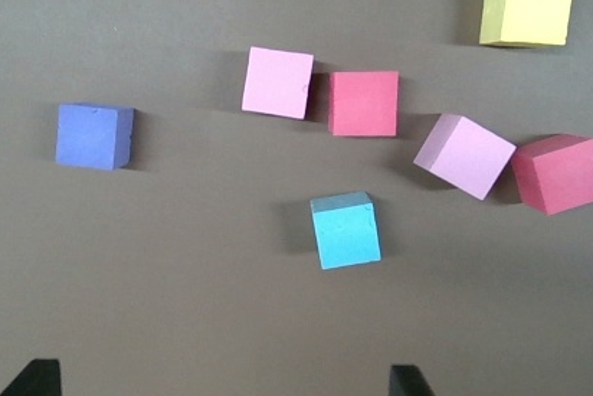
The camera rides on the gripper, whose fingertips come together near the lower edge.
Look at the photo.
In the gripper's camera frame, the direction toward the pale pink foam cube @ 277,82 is up.
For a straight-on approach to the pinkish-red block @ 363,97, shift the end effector 10.6 centimeters to the right and 11.1 centimeters up.
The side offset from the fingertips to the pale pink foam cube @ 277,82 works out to 2.5 centimeters to the right.
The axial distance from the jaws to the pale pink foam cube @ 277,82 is 37.2 centimeters.
